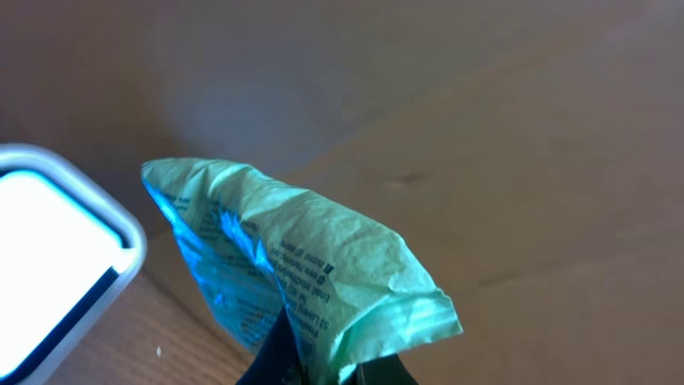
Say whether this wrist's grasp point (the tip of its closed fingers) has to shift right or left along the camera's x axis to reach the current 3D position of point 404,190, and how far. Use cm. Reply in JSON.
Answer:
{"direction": "right", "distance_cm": 4.2}

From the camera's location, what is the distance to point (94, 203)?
0.185m

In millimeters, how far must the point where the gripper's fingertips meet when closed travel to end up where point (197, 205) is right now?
54

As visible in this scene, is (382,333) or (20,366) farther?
(20,366)

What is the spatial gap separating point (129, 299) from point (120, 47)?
0.604ft

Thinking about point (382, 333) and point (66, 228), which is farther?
point (66, 228)

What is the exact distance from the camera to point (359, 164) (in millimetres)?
217

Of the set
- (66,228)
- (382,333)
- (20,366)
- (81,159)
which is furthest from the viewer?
(81,159)

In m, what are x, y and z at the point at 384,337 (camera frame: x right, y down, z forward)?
(0.009, 0.029, 0.069)

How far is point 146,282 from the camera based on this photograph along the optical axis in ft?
0.923

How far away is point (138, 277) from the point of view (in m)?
0.278

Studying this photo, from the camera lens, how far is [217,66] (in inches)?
7.49

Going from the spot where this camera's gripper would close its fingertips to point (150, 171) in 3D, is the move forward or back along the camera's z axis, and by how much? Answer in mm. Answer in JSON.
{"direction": "forward", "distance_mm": 21}

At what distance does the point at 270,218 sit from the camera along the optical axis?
8.9cm

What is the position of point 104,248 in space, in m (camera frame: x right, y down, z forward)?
(-0.125, 0.031, 0.183)

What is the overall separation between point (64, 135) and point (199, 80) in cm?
11.3

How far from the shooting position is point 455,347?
0.957 ft

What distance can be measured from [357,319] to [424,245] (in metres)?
0.183

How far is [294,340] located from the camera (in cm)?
7.0

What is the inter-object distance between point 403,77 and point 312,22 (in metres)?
0.056

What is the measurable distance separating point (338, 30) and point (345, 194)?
0.322 ft

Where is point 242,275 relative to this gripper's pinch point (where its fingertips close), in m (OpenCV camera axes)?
(-0.028, -0.010, 0.007)

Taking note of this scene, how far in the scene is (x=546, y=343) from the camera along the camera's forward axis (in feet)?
0.921

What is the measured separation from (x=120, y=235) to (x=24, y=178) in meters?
0.050

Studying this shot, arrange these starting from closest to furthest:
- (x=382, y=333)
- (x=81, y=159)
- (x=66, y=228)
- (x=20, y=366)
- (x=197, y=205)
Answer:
(x=382, y=333), (x=197, y=205), (x=20, y=366), (x=66, y=228), (x=81, y=159)

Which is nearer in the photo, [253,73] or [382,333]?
[382,333]

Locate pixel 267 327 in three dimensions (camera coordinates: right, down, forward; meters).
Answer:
(-0.020, 0.039, 0.099)
